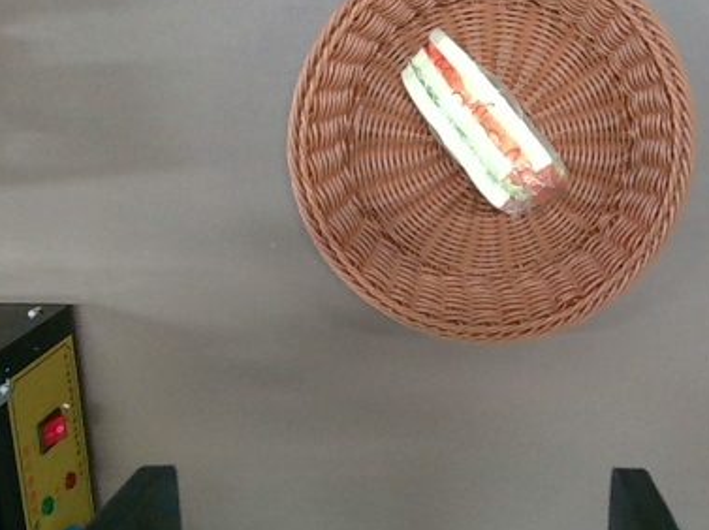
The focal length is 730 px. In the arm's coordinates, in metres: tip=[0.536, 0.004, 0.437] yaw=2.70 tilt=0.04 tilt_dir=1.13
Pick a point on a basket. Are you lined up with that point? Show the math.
Basket: pixel (367, 224)
Where the gripper would land: (435, 198)
Gap right in the image ~ -0.055 m
Gap up in the image ~ -0.019 m
Image right, in the arm's axes = (cos(yaw), sin(yaw)) = (cos(2.70), sin(2.70)) = (-0.904, 0.427)
Image up, in the arm's axes = (-sin(yaw), cos(yaw)) = (-0.427, -0.904)
Move = gap right * image right + gap up * image up = -0.055 * (-0.904, 0.427) + (-0.019) * (-0.427, -0.904) = (0.058, -0.006) m
Target = tip + move = (0.536, 0.004) + (0.058, -0.006) = (0.594, -0.002) m
Distance to move = sqrt(0.058**2 + (-0.006)**2) = 0.058 m
Lined up (within 0.02 m)? 0.058 >= 0.02, so no
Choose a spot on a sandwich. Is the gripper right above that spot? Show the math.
Sandwich: pixel (484, 124)
Where the gripper would land: (435, 198)
Gap right in the image ~ 0.034 m
Gap up in the image ~ 0.061 m
Image right, in the arm's axes = (cos(yaw), sin(yaw)) = (cos(2.70), sin(2.70)) = (-0.904, 0.427)
Image up, in the arm's axes = (-sin(yaw), cos(yaw)) = (-0.427, -0.904)
Move = gap right * image right + gap up * image up = 0.034 * (-0.904, 0.427) + 0.061 * (-0.427, -0.904) = (-0.057, -0.041) m
Target = tip + move = (0.536, 0.004) + (-0.057, -0.041) = (0.479, -0.037) m
Distance to move = sqrt((-0.057)**2 + (-0.041)**2) = 0.070 m
Lined up (within 0.02 m)? 0.070 >= 0.02, so no
